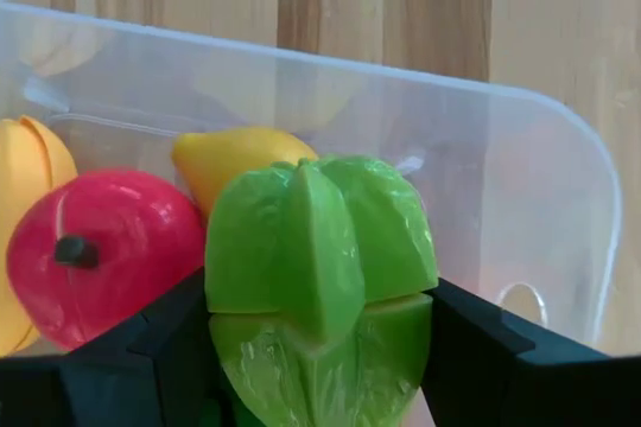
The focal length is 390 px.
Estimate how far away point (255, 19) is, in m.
0.156
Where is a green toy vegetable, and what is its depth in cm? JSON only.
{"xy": [321, 259], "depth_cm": 7.3}
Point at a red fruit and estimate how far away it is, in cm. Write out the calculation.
Position in the image: (107, 243)
Opposite edges: (19, 297), (184, 196)
Apparent span = √((184 - 19)² + (297 - 196)²) = 193 px
Actual span ≈ 5.6 cm
Depth = focal length × actual span / apparent span = 390 × 5.6 / 193 = 11.3 cm
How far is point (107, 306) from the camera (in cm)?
10.4
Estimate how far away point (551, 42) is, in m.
0.151
